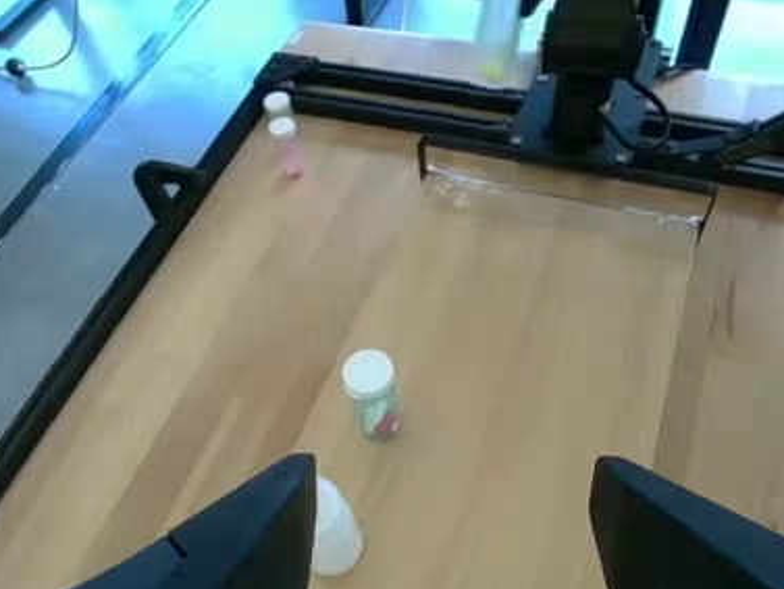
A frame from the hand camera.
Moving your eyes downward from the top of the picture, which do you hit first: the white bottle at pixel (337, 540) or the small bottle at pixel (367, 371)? The small bottle.
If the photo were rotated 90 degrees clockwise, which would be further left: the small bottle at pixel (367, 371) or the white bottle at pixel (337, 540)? The white bottle.
